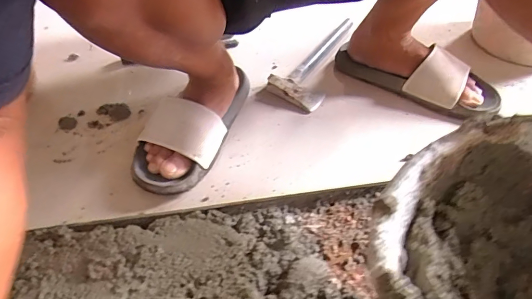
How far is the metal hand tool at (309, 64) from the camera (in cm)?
70.6
